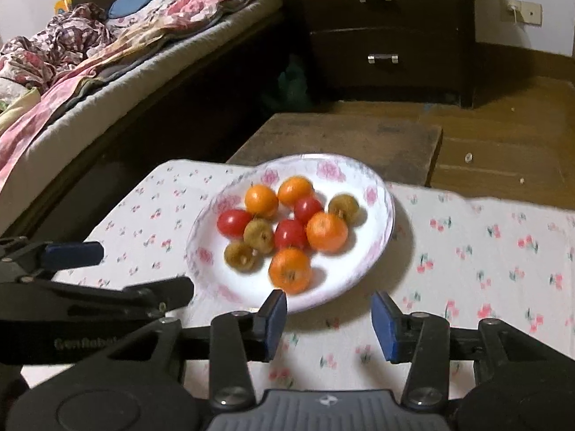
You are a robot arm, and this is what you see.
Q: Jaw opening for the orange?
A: Approximately 3.3 cm
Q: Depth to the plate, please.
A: Approximately 27.8 cm
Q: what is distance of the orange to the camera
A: Approximately 24.2 cm
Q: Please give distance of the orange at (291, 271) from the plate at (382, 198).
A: Approximately 10.0 cm
